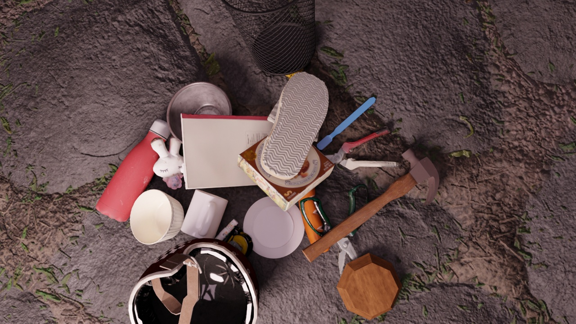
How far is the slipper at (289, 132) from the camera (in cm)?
85.3
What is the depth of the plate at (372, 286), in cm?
83.6
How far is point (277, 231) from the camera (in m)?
0.889
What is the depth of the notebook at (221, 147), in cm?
85.8
